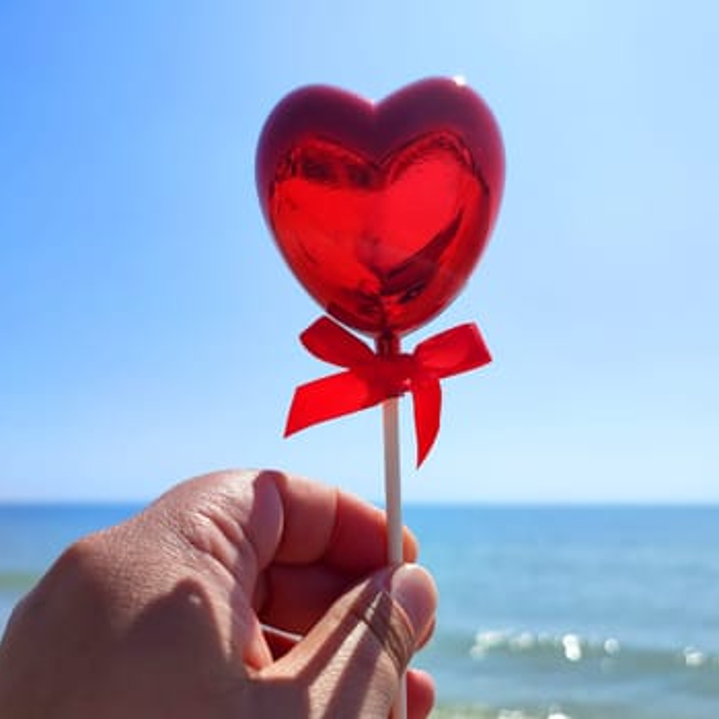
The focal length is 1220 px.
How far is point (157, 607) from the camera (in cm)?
25.9
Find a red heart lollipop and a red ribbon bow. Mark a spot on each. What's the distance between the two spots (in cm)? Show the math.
Red heart lollipop: pixel (381, 198), depth ≈ 29.6 cm
Red ribbon bow: pixel (383, 376), depth ≈ 31.0 cm
Difference across the image ≈ 4.4 cm
Depth difference = 31.0 − 29.6 = 1.4 cm
Straight-line distance = √(difference across the image² + depth difference²) = √(4.4² + 1.4²) = 4.6 cm
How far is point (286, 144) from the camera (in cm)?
29.9
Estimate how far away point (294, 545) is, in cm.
33.3
